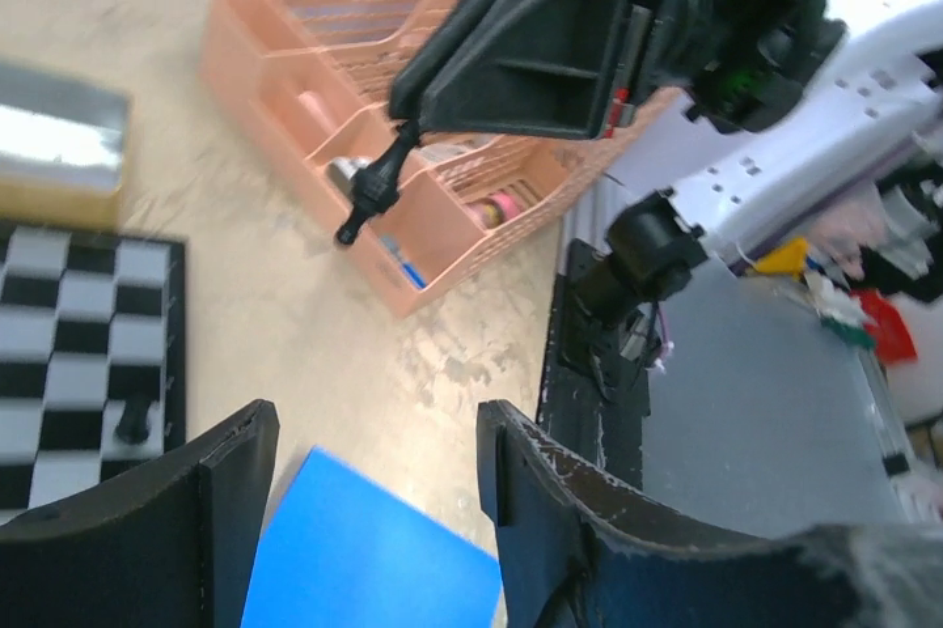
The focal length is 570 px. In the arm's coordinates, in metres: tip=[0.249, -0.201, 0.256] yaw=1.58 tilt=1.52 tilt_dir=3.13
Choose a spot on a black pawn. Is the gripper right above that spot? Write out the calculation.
Black pawn: pixel (132, 431)
Going straight down, the gripper lands at: (237, 599)
Offset right in the picture ≈ -0.078 m
Offset up in the picture ≈ 0.084 m
Picture right, in the arm's axes = (cos(yaw), sin(yaw)) = (cos(1.58), sin(1.58)) = (-0.009, 1.000)
Picture up, in the arm's axes = (-sin(yaw), cos(yaw)) = (-1.000, -0.009)
Move = offset right × picture right + offset up × picture up = -0.078 × (-0.009, 1.000) + 0.084 × (-1.000, -0.009) = (-0.083, -0.079) m
Target = tip + move = (0.249, -0.201) + (-0.083, -0.079) = (0.166, -0.280) m
Length of the move = √((-0.083)² + (-0.079)²) = 0.115 m
Lined up (within 0.02 m)? 0.115 ≥ 0.02, so no
